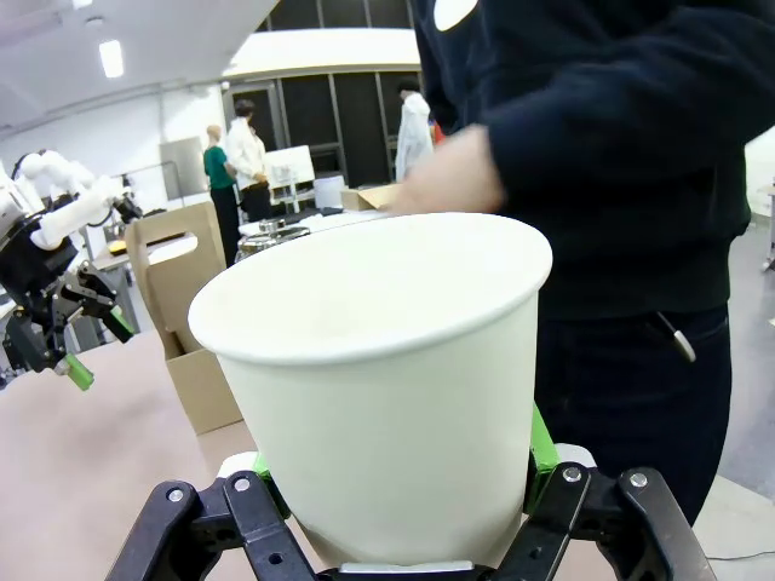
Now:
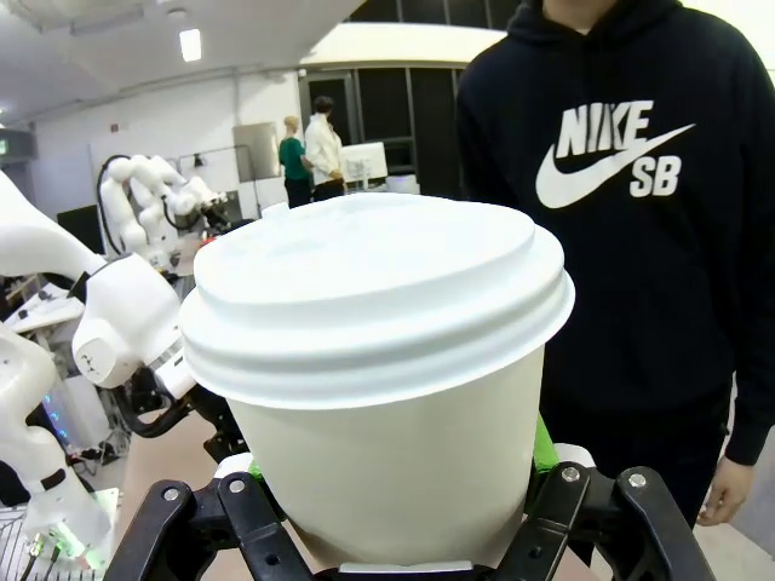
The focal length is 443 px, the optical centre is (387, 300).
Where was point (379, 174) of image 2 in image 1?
[306, 178]
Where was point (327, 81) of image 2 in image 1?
[251, 92]
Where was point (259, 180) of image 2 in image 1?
[187, 197]
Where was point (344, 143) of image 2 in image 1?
[268, 148]
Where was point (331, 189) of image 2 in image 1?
[257, 195]
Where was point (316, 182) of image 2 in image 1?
[241, 187]
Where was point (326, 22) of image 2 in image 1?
[244, 24]
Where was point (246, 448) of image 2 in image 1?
[53, 336]
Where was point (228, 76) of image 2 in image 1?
[152, 94]
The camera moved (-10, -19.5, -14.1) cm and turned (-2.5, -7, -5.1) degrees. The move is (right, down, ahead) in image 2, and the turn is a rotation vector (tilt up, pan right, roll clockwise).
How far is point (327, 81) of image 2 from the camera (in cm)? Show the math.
Match in image 1: (251, 92)
Lens distortion: too large to triangulate
Depth ≈ 589.5 cm
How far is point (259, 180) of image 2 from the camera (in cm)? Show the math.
Match in image 1: (187, 197)
Lens distortion: too large to triangulate
Depth ≈ 597.2 cm
